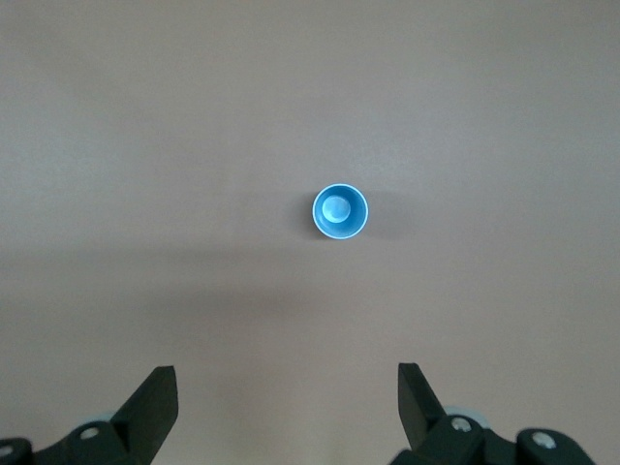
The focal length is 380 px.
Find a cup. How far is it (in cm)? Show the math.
Location: (338, 209)
Endpoints: (340, 184), (340, 238)
Span in the image = 238 − 184 = 54 px
Real span ≈ 8.4 cm
Depth = focal length × real span ÷ span in the image = 380 × 8.4 ÷ 54 = 59.1 cm
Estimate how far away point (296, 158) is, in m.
0.628
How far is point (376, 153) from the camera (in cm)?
62.5
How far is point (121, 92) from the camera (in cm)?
62.1
